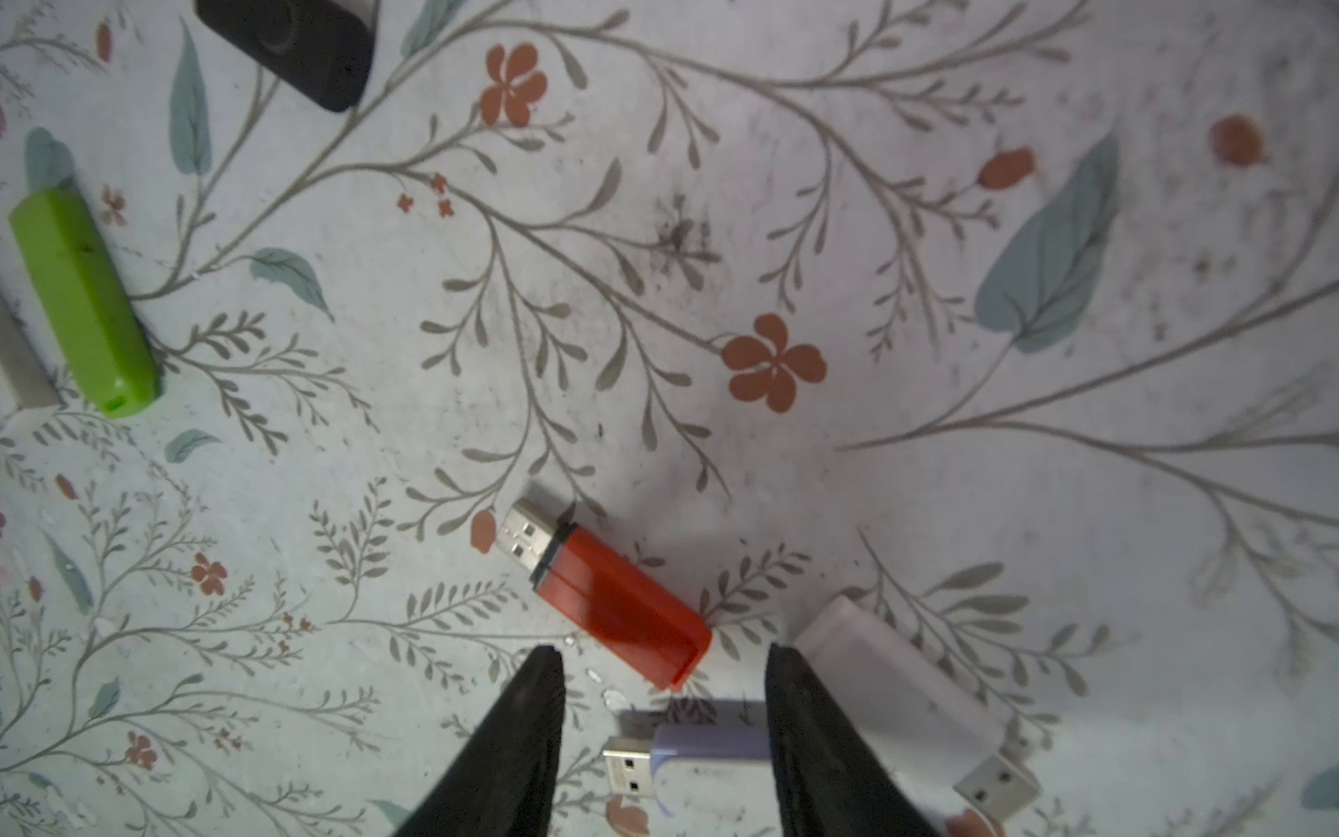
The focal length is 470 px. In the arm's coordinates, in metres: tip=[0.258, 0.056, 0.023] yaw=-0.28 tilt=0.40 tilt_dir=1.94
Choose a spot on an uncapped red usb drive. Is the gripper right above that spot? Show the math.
Uncapped red usb drive: pixel (615, 602)
Going straight down, the gripper lands at: (674, 654)
Error right in the image ≈ -0.013 m
Error up in the image ≈ 0.010 m
Image right, in the arm's axes = (cos(yaw), sin(yaw)) = (cos(-0.28), sin(-0.28)) = (0.961, -0.276)
Image up, in the arm's axes = (-sin(yaw), cos(yaw)) = (0.276, 0.961)
Move = error right × image right + error up × image up = -0.013 × (0.961, -0.276) + 0.010 × (0.276, 0.961) = (-0.010, 0.013) m
New position = tip + move = (0.258, 0.056) + (-0.010, 0.013) = (0.248, 0.069) m
Distance to move = √((-0.010)² + 0.013²) = 0.016 m
Lined up (within 0.02 m)? 0.016 < 0.02, so yes
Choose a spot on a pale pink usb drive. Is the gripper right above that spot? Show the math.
Pale pink usb drive: pixel (905, 688)
Going straight down, the gripper lands at: (674, 654)
Error right in the image ≈ 0.046 m
Error up in the image ≈ 0.002 m
Image right, in the arm's axes = (cos(yaw), sin(yaw)) = (cos(-0.28), sin(-0.28)) = (0.961, -0.276)
Image up, in the arm's axes = (-sin(yaw), cos(yaw)) = (0.276, 0.961)
Move = error right × image right + error up × image up = 0.046 × (0.961, -0.276) + 0.002 × (0.276, 0.961) = (0.045, -0.011) m
New position = tip + move = (0.258, 0.056) + (0.045, -0.011) = (0.303, 0.045) m
Distance to move = √(0.045² + (-0.011)²) = 0.046 m
Lined up (within 0.02 m)? 0.046 ≥ 0.02, so no
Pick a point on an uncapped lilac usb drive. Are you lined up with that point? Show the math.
Uncapped lilac usb drive: pixel (699, 743)
Going straight down, the gripper lands at: (674, 654)
Error right in the image ≈ 0.006 m
Error up in the image ≈ -0.021 m
Image right, in the arm's axes = (cos(yaw), sin(yaw)) = (cos(-0.28), sin(-0.28)) = (0.961, -0.276)
Image up, in the arm's axes = (-sin(yaw), cos(yaw)) = (0.276, 0.961)
Move = error right × image right + error up × image up = 0.006 × (0.961, -0.276) + (-0.021) × (0.276, 0.961) = (0.000, -0.022) m
New position = tip + move = (0.258, 0.056) + (0.000, -0.022) = (0.258, 0.034) m
Distance to move = √(0.000² + (-0.022)²) = 0.022 m
Lined up (within 0.02 m)? 0.022 ≥ 0.02, so no
